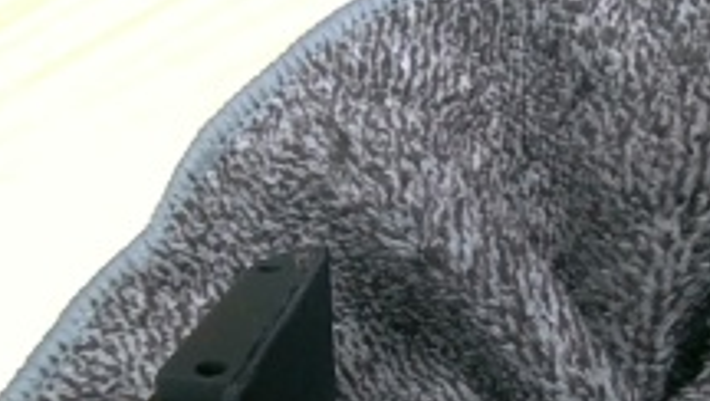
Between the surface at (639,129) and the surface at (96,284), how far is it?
8.0 cm.
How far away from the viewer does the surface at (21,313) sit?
13.3 cm.
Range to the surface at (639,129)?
9.6 cm.
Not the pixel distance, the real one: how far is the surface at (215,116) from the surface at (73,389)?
4.7 cm.
